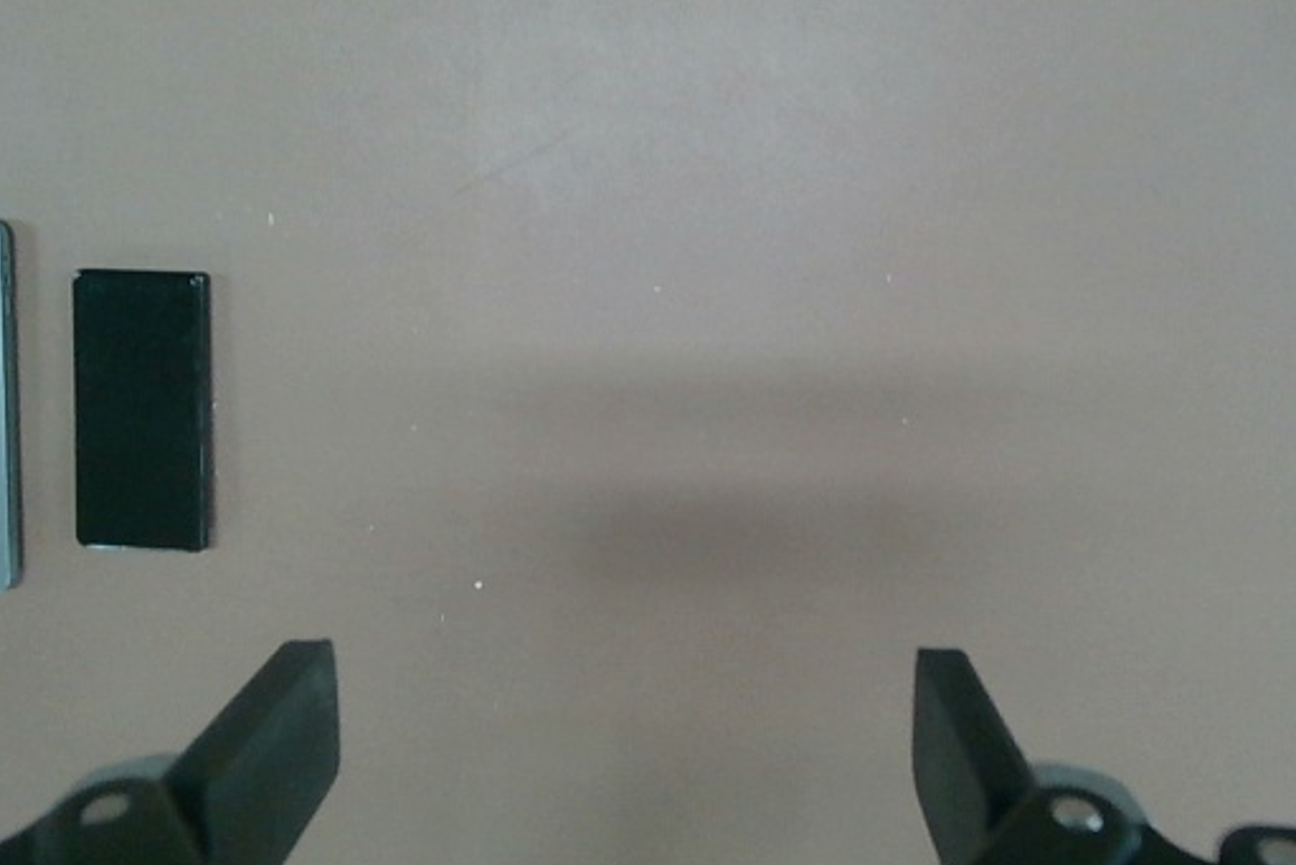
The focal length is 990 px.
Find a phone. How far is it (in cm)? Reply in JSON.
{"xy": [140, 320], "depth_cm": 53.5}
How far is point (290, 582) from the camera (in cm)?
56.1
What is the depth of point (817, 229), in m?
0.539
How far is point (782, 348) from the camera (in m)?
0.546
